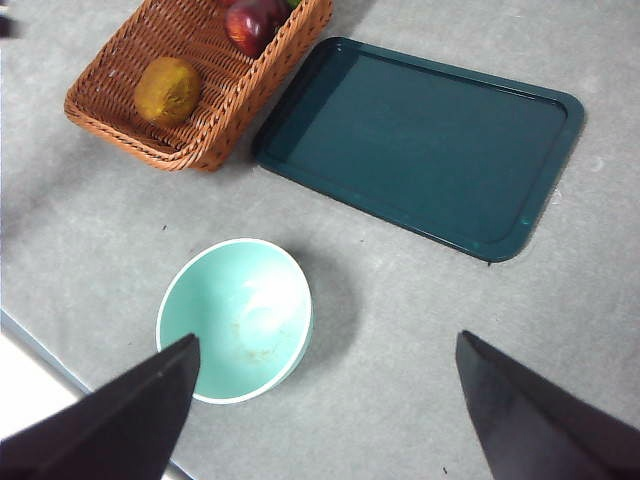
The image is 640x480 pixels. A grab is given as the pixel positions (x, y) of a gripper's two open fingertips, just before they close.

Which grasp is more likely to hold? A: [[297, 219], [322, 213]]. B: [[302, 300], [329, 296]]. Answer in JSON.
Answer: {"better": "B", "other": "misses"}

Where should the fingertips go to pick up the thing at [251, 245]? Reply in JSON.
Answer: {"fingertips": [[239, 427], [251, 354]]}

